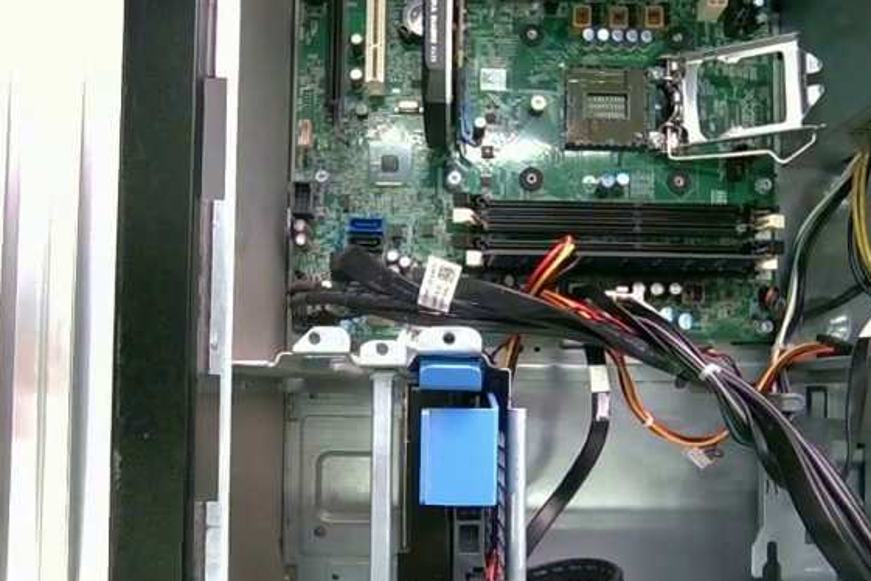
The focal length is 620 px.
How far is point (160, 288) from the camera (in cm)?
14.9
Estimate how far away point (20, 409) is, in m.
0.32
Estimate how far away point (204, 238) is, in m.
0.15
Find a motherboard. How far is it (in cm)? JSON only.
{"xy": [472, 131], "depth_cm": 30.8}
